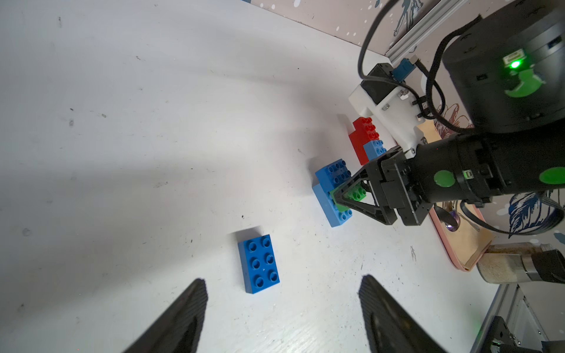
whats the distance to the green brick seen at (356, 194) from the gripper fingers That's about 20.0 cm.
Operator check: the lighter blue brick seen at (332, 210) left or right of TCP? Hmm, right.
How far is the lighter blue brick seen at (332, 210) in front of your fingers, counting only the direction they point? Still 16.8 cm.
